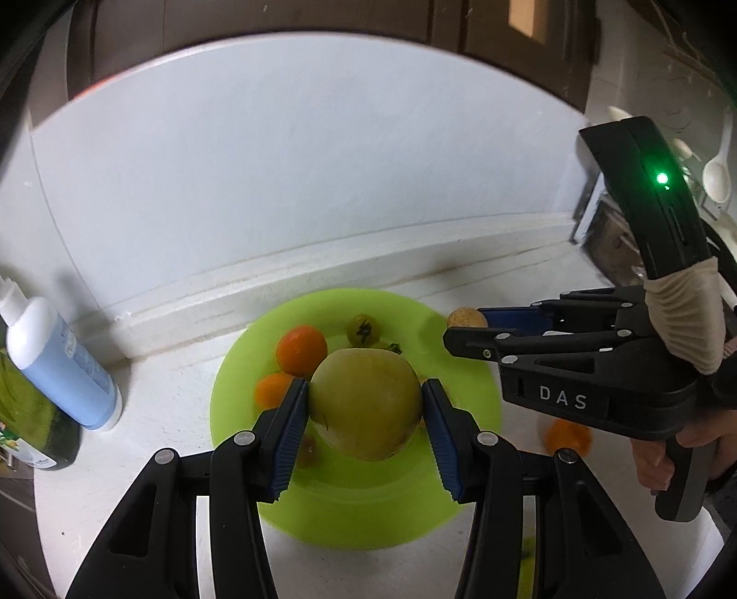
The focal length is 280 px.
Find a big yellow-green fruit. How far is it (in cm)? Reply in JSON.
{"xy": [364, 394], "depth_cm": 10.1}
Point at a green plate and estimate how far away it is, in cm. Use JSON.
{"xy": [344, 502], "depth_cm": 15.2}
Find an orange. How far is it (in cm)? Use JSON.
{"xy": [270, 390], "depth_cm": 18.3}
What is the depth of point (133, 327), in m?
0.201
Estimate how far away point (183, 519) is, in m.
0.047
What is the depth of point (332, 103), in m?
0.169
